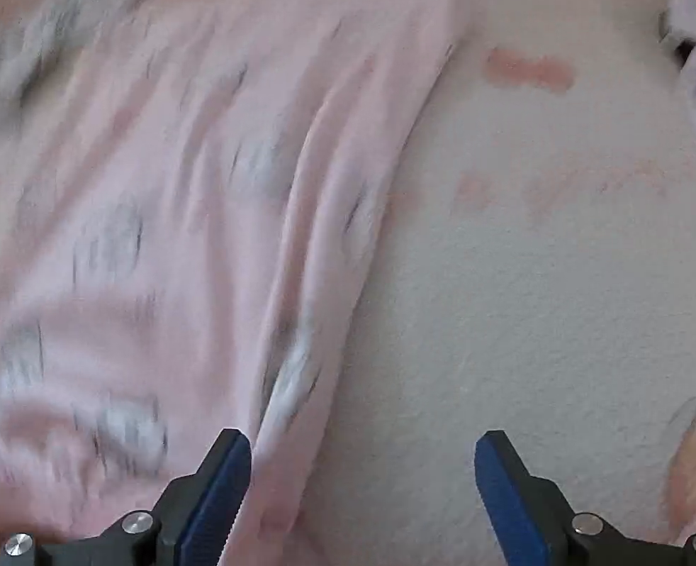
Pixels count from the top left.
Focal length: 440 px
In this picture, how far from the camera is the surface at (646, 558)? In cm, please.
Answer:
6 centimetres or so.
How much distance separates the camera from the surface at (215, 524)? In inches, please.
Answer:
Depth: 3 inches.
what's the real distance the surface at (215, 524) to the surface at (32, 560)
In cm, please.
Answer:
Roughly 4 centimetres in a straight line.
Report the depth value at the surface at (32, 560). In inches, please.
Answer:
Roughly 2 inches from the viewpoint.
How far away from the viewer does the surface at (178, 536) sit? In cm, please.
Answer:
The depth is 6 centimetres.
